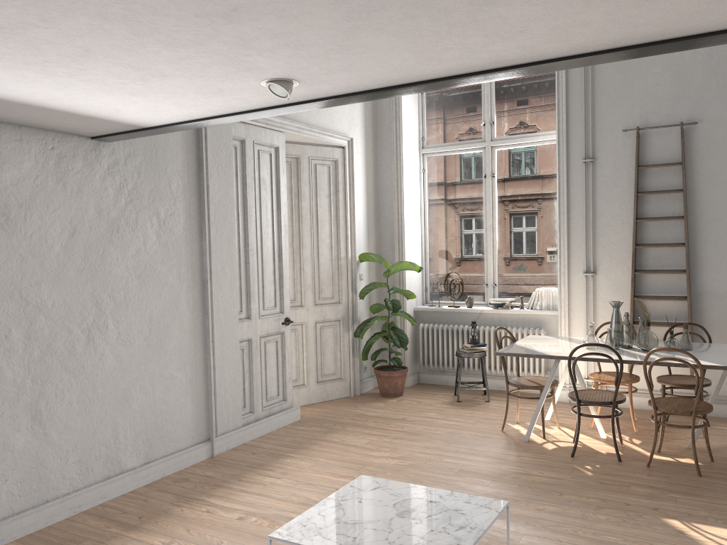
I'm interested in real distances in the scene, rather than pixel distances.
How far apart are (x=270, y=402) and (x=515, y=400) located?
2.66m

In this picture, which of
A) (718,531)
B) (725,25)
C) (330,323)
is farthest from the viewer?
(330,323)

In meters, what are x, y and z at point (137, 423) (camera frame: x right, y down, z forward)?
(-1.63, 1.05, 4.54)

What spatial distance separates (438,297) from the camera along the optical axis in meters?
7.88

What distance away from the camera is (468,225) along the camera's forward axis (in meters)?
7.64

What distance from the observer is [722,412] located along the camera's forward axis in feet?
19.5

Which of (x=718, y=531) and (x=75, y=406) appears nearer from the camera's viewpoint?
(x=718, y=531)

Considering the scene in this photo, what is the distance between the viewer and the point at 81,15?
2.08m

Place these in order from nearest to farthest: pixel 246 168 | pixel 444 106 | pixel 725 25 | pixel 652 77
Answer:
pixel 725 25 → pixel 246 168 → pixel 652 77 → pixel 444 106

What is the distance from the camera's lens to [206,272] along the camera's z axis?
16.7 ft

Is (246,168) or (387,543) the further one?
(246,168)

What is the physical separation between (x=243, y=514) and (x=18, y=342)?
173 cm

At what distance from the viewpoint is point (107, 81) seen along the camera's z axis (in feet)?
9.39

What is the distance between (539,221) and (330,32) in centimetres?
536

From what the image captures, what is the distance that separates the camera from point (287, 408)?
20.1 feet

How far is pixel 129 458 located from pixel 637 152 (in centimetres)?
525

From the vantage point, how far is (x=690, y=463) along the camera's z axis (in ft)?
15.5

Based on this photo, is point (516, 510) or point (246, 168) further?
point (246, 168)

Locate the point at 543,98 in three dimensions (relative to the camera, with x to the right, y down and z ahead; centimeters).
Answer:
(203, -203, 712)

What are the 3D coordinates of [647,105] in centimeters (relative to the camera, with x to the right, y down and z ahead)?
(277, -168, 613)

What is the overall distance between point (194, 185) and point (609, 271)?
4.13 metres

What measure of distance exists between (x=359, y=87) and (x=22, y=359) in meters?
2.58

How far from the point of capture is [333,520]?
2970mm
